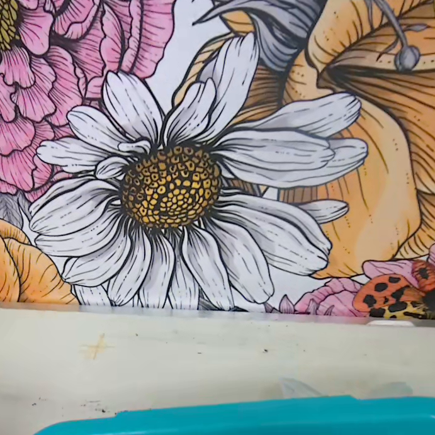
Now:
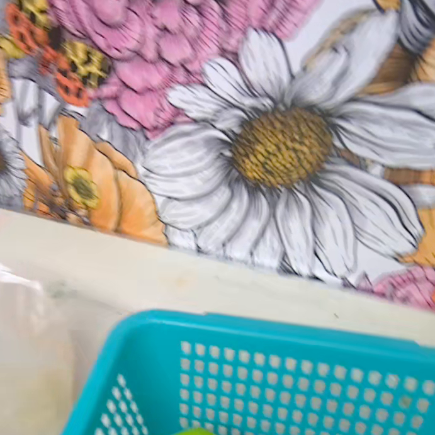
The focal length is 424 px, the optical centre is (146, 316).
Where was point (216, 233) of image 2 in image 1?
[126, 283]
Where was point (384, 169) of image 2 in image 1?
[279, 191]
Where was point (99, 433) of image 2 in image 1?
out of view
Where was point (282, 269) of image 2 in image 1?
[203, 306]
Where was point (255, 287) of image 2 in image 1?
[177, 337]
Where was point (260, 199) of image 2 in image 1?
[162, 242]
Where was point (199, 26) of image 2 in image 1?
[53, 77]
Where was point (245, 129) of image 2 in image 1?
[129, 175]
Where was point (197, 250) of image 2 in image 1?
[111, 304]
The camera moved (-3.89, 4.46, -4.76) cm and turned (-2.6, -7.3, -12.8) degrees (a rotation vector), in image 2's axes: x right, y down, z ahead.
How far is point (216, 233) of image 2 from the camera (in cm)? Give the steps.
Match in image 1: (126, 283)
Lens distortion: small, but non-square pixels can throw off triangulation
Depth by eye ≈ 54.7 cm
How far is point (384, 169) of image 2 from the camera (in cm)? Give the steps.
Match in image 1: (279, 191)
Lens distortion: small, but non-square pixels can throw off triangulation
Depth by eye ≈ 40.8 cm
